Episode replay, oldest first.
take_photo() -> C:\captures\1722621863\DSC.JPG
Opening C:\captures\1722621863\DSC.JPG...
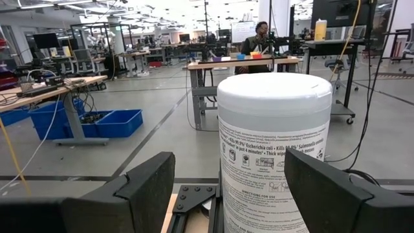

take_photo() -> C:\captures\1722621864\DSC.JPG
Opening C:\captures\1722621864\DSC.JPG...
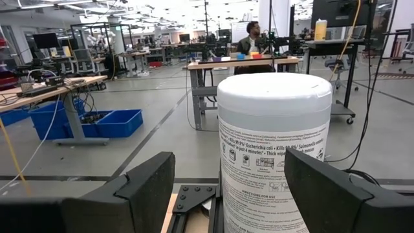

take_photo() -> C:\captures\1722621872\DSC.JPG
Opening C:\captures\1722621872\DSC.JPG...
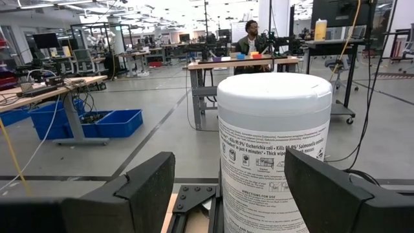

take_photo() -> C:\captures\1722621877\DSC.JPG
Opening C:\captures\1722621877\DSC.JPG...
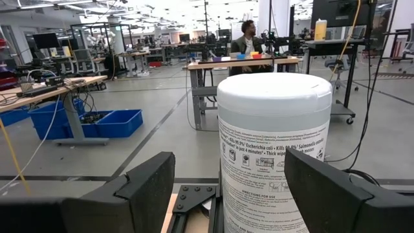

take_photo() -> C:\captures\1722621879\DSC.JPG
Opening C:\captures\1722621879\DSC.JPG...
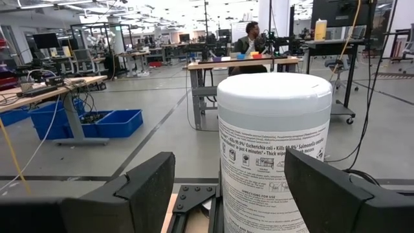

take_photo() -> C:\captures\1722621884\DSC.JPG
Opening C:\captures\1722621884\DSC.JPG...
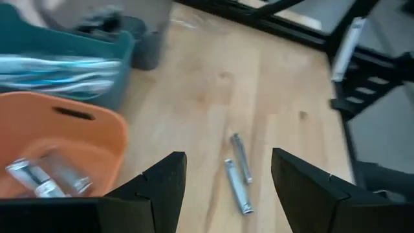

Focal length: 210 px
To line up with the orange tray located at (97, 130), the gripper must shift left.
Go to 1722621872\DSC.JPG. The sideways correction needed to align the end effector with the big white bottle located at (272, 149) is 4.2 centimetres to the right.
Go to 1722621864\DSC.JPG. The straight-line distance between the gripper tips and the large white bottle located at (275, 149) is 7.6 centimetres.
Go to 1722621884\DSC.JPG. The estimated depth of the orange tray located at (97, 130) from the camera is 25.8 centimetres.
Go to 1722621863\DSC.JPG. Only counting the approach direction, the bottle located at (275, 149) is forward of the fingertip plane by 5.6 centimetres.
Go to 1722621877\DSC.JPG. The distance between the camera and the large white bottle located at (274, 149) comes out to 17.2 centimetres.
